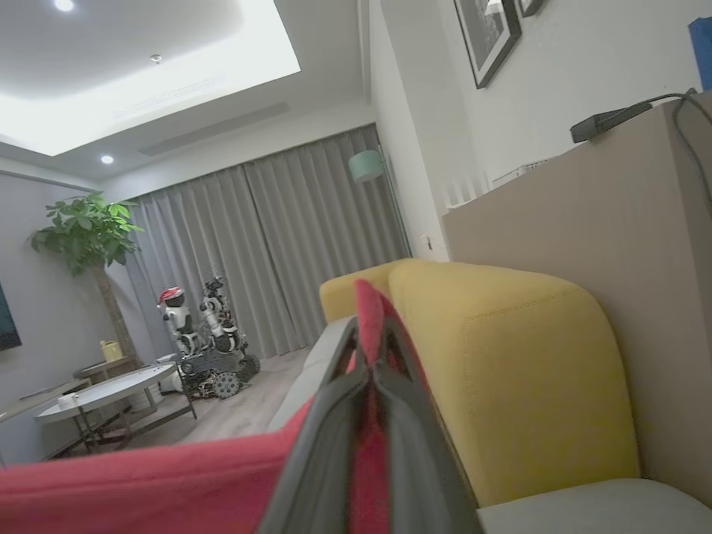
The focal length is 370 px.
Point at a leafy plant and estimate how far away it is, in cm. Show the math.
Location: (87, 234)
Edge pixels: (77, 196), (93, 266)
Apparent span = √((93 − 77)² + (266 − 196)²) = 72 px
Real span ≈ 60.9 cm
Distance = focal length × real span / apparent span = 370 × 60.9 / 72 = 313.0 cm
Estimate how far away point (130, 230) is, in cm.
347.5
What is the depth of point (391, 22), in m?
1.870
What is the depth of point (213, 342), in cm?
313.6
